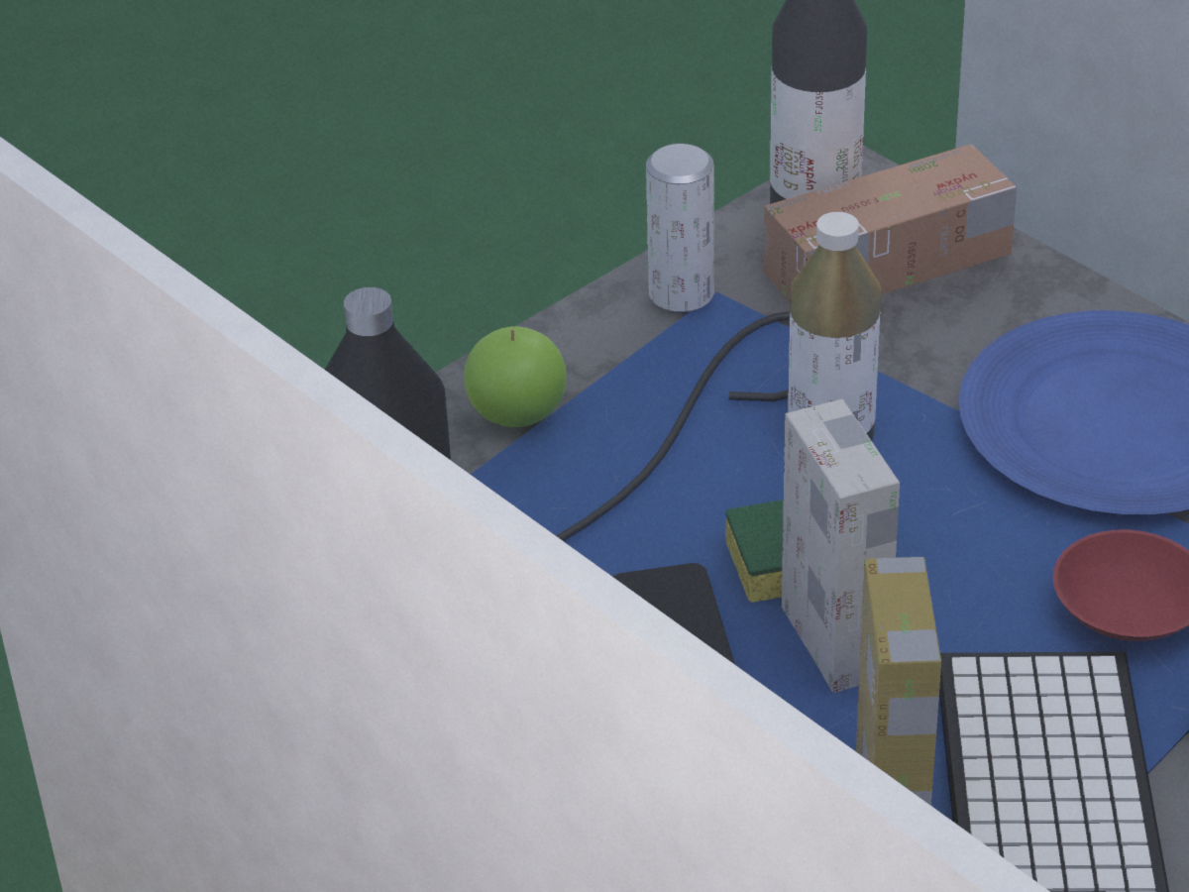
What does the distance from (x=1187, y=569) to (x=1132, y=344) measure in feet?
0.885

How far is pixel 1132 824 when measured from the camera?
1.755 meters

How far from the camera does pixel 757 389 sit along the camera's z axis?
213.1 centimetres

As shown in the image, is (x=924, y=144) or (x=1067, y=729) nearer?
(x=1067, y=729)

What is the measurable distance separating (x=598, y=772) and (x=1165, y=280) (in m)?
1.208

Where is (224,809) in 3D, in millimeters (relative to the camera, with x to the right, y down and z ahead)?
(-244, 240, 1802)

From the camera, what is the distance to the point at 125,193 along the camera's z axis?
374.1 cm

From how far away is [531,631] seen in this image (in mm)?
1355

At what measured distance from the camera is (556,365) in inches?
81.62

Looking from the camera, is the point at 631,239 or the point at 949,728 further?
the point at 631,239

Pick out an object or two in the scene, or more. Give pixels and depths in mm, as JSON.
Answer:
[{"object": "box", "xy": [832, 532], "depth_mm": 1792}]

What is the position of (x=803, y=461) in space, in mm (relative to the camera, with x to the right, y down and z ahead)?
(139, 10, 1815)

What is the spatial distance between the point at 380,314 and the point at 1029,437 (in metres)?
0.591

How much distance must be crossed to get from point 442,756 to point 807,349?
0.608 m

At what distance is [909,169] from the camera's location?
2.238 m

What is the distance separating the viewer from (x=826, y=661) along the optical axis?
187.2cm

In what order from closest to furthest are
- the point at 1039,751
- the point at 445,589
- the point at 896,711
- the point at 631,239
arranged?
the point at 445,589
the point at 896,711
the point at 1039,751
the point at 631,239

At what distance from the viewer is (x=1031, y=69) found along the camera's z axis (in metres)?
2.427
